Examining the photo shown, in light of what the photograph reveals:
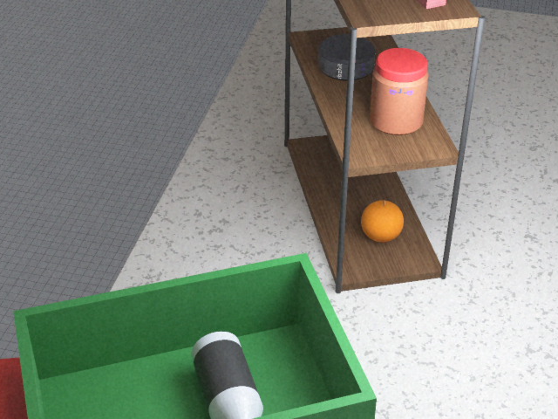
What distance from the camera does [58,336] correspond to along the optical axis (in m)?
1.271

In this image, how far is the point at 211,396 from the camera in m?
1.220

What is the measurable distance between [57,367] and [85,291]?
4.366 ft

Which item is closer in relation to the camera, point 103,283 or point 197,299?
point 197,299

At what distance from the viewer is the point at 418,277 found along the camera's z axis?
1456 mm

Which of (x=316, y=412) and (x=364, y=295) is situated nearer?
(x=316, y=412)

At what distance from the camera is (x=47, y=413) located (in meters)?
1.265

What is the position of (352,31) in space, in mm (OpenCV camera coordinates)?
(87, -209, 1172)

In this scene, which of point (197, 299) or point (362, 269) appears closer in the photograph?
point (197, 299)

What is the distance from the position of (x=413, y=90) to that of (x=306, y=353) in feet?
1.244

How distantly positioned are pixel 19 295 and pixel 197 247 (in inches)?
48.29

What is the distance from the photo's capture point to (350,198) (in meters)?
1.591

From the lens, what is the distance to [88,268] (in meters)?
2.684

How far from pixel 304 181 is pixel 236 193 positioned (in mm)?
112

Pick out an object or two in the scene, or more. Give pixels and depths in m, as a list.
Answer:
- jar (398,91): 1.314 m
- can (338,57): 1.458 m

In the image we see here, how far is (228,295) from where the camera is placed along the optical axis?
1314 millimetres

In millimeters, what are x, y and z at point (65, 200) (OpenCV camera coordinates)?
(-617, -27, 2909)

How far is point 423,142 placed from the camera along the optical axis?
4.437ft
